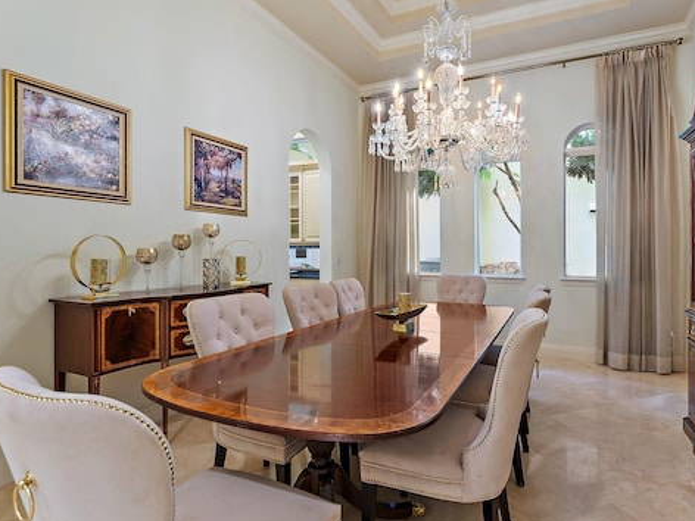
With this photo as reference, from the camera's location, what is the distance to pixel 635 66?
157 inches

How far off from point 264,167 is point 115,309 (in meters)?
2.06

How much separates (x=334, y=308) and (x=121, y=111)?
6.24 ft

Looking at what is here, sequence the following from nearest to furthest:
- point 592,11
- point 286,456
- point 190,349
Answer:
point 286,456 → point 190,349 → point 592,11

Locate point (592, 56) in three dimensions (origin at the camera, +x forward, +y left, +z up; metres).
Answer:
(4.26, -2.61, 2.17)

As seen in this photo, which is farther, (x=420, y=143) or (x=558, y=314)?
(x=558, y=314)

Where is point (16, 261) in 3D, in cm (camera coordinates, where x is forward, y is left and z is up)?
(234, 172, 0)

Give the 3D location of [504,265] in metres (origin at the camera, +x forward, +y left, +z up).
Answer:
(4.94, -1.90, -0.06)

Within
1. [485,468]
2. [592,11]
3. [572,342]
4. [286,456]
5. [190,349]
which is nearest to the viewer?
[485,468]

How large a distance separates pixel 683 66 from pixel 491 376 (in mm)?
3883

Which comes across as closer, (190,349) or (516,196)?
(190,349)

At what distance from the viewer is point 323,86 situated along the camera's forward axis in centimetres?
490

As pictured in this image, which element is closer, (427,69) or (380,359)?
(380,359)

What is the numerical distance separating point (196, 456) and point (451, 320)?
174cm

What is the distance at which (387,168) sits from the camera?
5.31 metres

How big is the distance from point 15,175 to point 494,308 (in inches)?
123

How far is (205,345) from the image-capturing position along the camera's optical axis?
196 centimetres

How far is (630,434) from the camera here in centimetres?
263

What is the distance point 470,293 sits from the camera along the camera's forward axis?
383 centimetres

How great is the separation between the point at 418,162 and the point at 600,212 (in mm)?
2324

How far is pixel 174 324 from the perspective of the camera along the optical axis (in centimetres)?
271

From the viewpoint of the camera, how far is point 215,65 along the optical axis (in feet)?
11.5

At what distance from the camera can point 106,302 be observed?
7.75 ft
